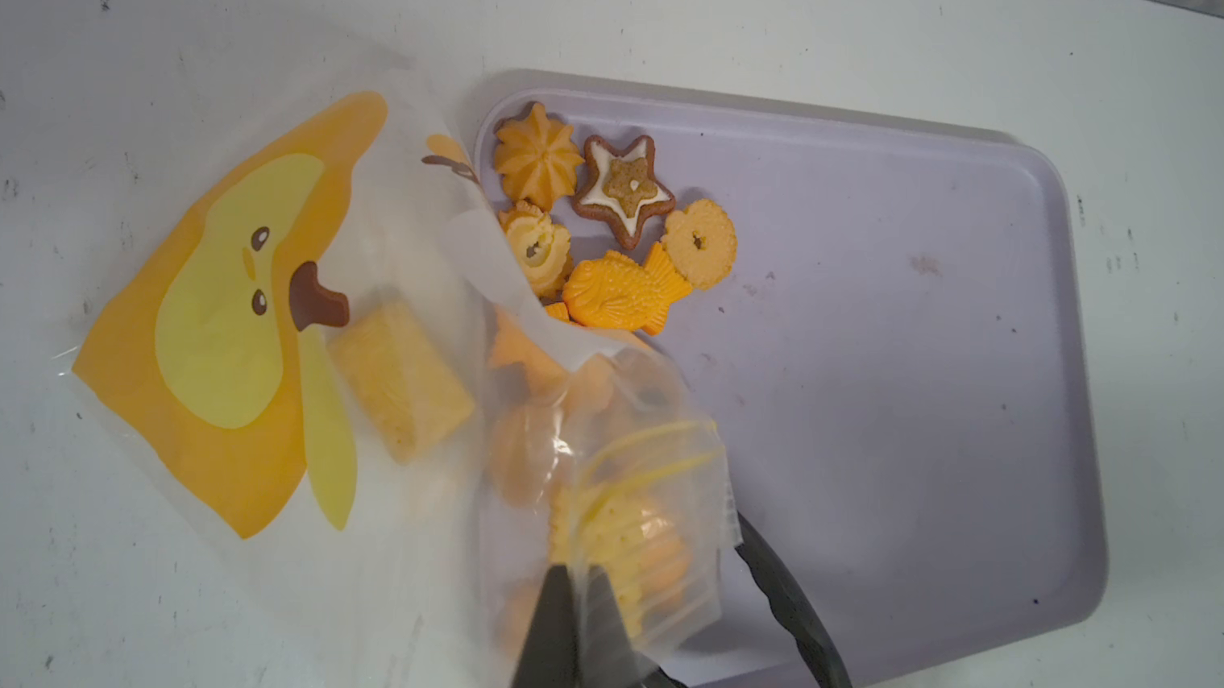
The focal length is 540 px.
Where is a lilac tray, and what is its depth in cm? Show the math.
Position in the image: (879, 357)
Opposite edges: (706, 95), (1093, 608)
Size in the image = √((1093 - 706)² + (608 - 95)²) = 643 px
Physical size ≈ 38.5 cm
Distance = focal length · physical size / size in the image = 540 · 38.5 / 643 = 32.3 cm
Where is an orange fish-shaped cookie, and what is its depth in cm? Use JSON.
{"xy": [616, 293], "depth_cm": 25.0}
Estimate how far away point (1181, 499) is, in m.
0.383
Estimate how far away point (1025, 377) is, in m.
0.347
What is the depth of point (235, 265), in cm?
19.0
